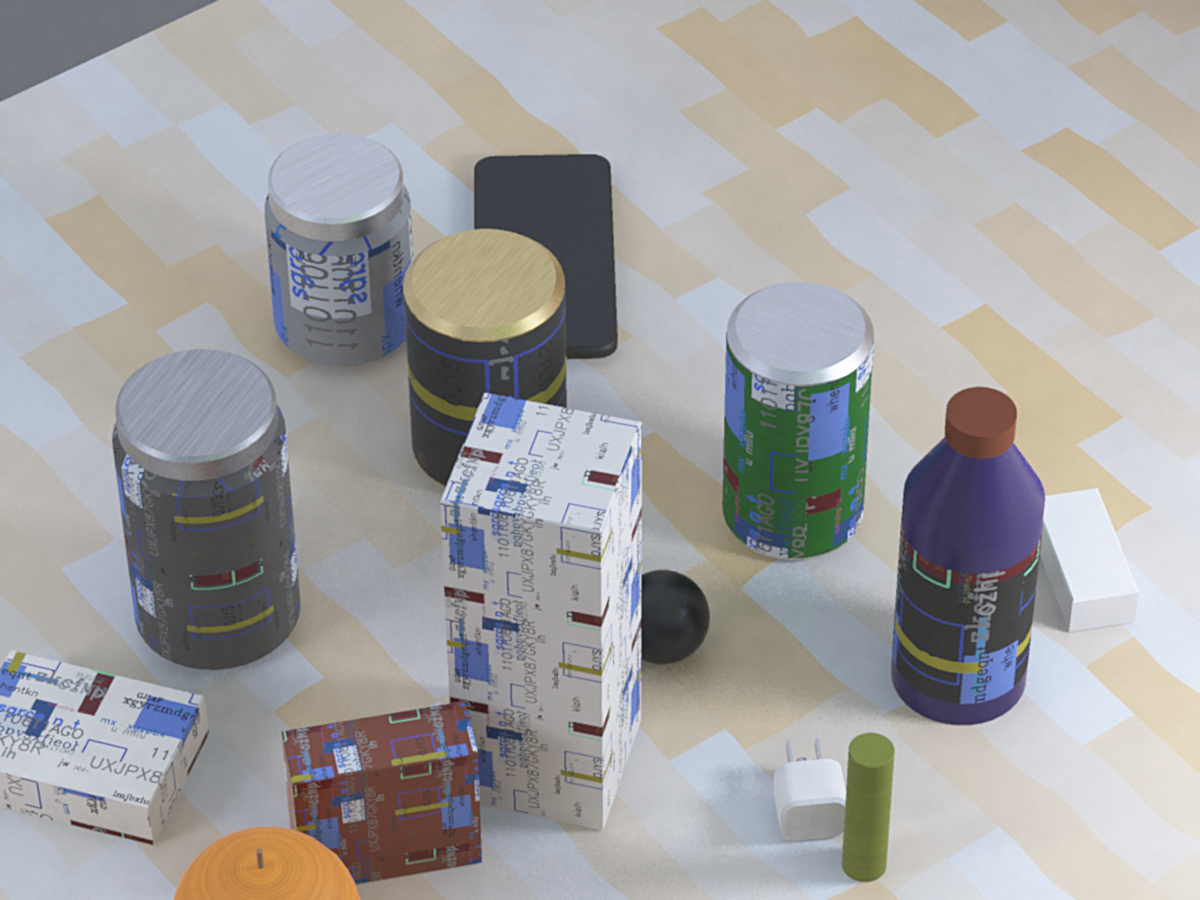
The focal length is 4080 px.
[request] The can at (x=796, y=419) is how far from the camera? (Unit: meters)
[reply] 1.82
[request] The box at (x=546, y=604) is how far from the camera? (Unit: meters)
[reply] 1.68
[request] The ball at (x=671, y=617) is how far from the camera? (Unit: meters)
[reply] 1.81
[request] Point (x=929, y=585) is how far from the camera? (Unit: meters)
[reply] 1.76
